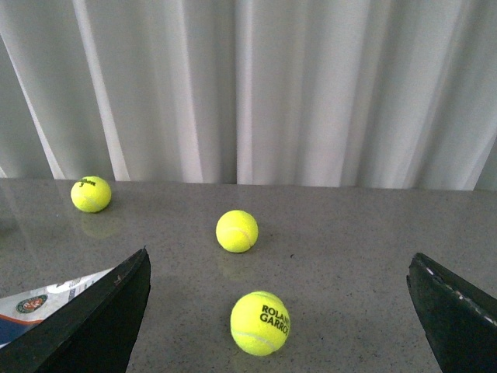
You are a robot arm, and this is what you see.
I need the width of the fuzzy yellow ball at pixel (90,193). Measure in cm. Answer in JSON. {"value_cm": 6.7}
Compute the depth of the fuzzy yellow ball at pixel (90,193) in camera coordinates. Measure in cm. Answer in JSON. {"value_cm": 56.4}
